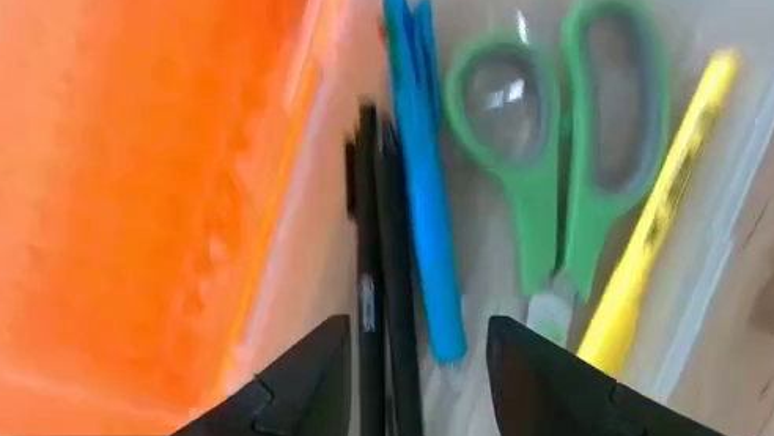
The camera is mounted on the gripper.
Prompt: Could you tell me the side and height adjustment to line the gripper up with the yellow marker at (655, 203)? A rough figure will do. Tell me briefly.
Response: The move is 8 cm to the right and 1 cm up.

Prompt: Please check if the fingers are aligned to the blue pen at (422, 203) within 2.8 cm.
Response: yes

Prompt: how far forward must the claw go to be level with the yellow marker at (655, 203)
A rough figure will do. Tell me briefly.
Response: Something like 8 cm.

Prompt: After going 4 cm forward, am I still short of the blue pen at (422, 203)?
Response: yes

